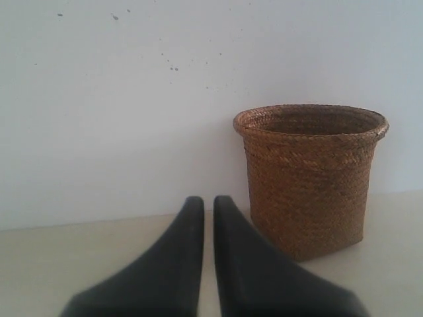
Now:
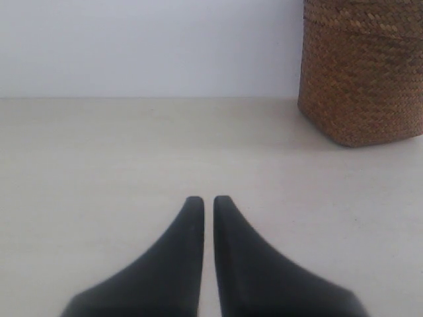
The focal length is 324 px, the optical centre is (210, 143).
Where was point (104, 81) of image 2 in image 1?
[64, 209]
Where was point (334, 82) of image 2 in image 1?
[276, 204]
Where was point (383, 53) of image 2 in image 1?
[310, 182]
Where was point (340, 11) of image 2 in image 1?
[270, 149]
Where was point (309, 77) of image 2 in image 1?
[256, 197]
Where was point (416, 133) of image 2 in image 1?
[355, 241]
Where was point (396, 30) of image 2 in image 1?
[317, 164]
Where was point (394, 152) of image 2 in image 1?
[339, 263]
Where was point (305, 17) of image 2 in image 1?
[245, 148]
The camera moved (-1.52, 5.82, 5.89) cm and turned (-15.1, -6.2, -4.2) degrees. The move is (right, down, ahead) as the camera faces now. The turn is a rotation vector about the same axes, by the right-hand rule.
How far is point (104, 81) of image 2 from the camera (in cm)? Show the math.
Match in image 1: (64, 209)
Lens distortion: small
Without the rotation = (64, 209) rotated by (15.1, 6.2, 4.2) degrees = (105, 113)
Disparity in y = 113 - 81 = 32 px
Pixels from centre = 113 - 143 = -30 px
Depth = (focal length * move down - pixels from centre * move ahead) / disparity = (324 * 5.82 - (-30) * 5.89) / 32 = (1885.68 - (-176.7)) / 32 = 2062.38 / 32 = 64.4 cm
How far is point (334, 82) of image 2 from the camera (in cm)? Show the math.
Match in image 1: (276, 204)
Lens distortion: small
Without the rotation = (276, 204) rotated by (15.1, 6.2, 4.2) degrees = (311, 124)
Disparity in y = 124 - 82 = 42 px
Pixels from centre = 124 - 143 = -19 px
Depth = (focal length * move down - pixels from centre * move ahead) / disparity = (324 * 5.82 - (-19) * 5.89) / 42 = (1885.68 - (-111.91)) / 42 = 1997.59 / 42 = 47.6 cm
